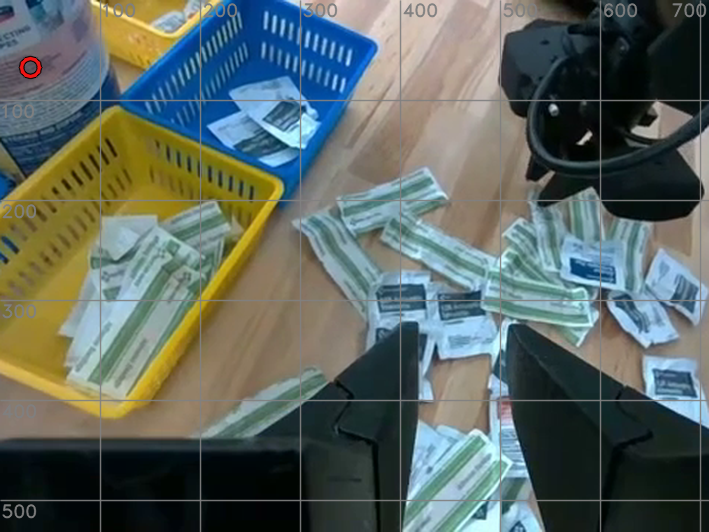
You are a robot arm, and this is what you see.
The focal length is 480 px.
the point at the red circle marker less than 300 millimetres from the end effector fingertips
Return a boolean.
true

